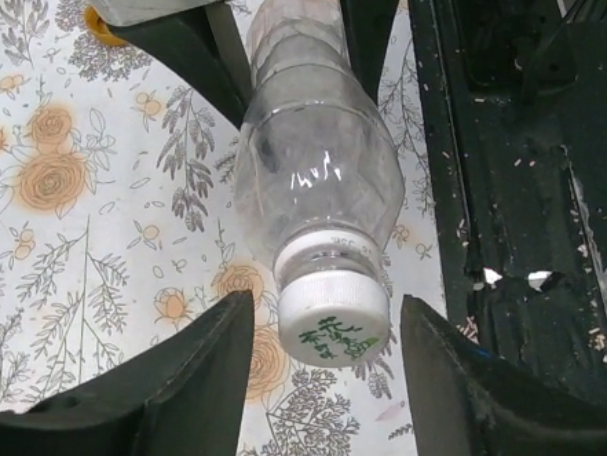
Pixel (193, 380) from pixel (307, 312), distance in centimetres?
Answer:
Around 4.9 centimetres.
depth check: pixel (193, 380) vs pixel (293, 239), which is farther
Answer:
Farther: pixel (293, 239)
What is the true 3D distance from pixel (293, 239) to pixel (135, 316) in centimetres?
Answer:
I get 18.3 centimetres.
Estimate how far from the lens pixel (135, 316) is. In centimetres, please.
Answer:
About 30.4 centimetres.
What depth does the camera see pixel (307, 312) at in centimetres?
Answer:
13.3 centimetres or so.
How far is pixel (189, 263) beyond pixel (153, 350) as seen from the camera in centimetres?
Answer:
Pixel (189, 263) sits 21.2 centimetres further back.
